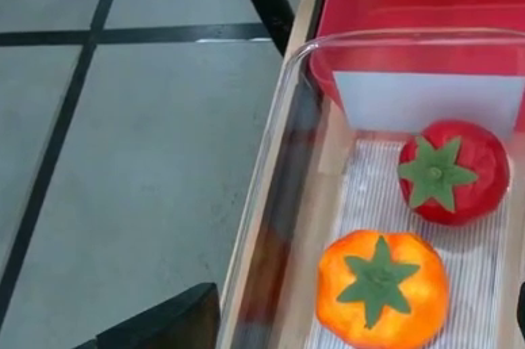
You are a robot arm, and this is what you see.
With fingertips that can travel 8 centimeters in a straight line, would the gripper fail to reach the red pepper at 452,171? Format: JSON
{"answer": true}
Relative to the gripper, is the orange pepper at 380,291 positioned on the left or the right in this image? Format: JSON
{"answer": "right"}
To get to the orange pepper at 380,291, does the red pepper at 452,171 need to travel up or down in the frame? Format: JSON
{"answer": "down"}
